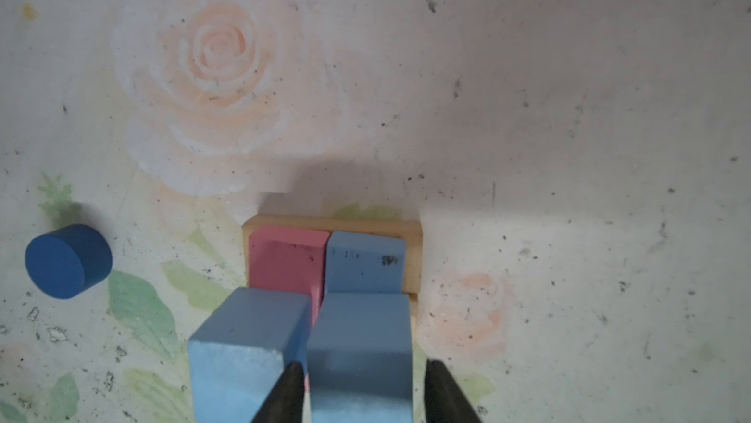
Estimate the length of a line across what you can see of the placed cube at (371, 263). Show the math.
Actual span ≈ 2.8 cm
Opposite edges: (326, 262), (404, 265)
Span in pixels = sqrt((404 - 326)^2 + (265 - 262)^2) = 78 px
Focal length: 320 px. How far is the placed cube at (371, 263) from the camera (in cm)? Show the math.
Distance from the camera = focal length * actual span / span in pixels = 320 * 2.8 / 78 = 11.5 cm
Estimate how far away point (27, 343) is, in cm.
18.0
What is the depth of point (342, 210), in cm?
14.4
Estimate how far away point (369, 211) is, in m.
0.14
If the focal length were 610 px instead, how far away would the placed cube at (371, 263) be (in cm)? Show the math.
Distance from the camera = focal length * actual span / span in pixels = 610 * 2.8 / 78 = 21.9 cm
